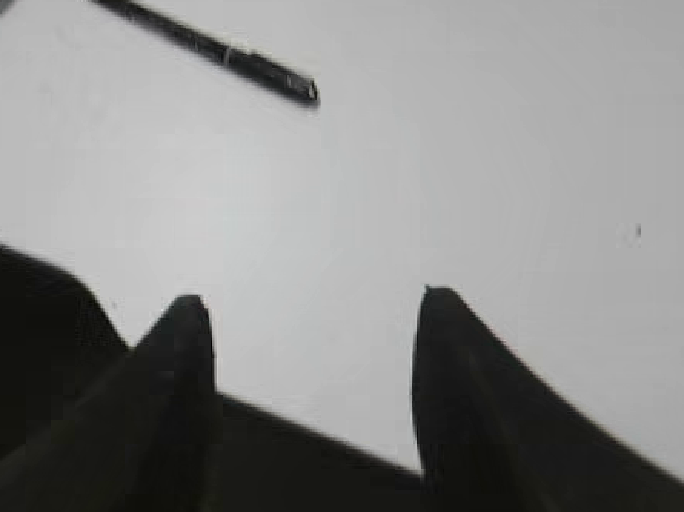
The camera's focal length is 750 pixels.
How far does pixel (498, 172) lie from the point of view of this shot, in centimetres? The camera is separated from pixel (498, 172) by 35.6 centimetres.
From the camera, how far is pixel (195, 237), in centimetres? The distance from the camera to pixel (195, 237) is 34.2 centimetres.
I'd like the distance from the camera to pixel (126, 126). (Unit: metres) The depth of pixel (126, 126) is 0.360 metres.
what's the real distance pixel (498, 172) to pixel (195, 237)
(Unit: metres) The actual distance between pixel (498, 172) and pixel (195, 237) is close to 0.144 metres.
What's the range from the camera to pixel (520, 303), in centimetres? Relative to the camera, pixel (520, 303) sits at a depth of 33.5 centimetres.
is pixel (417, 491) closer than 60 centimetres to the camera Yes
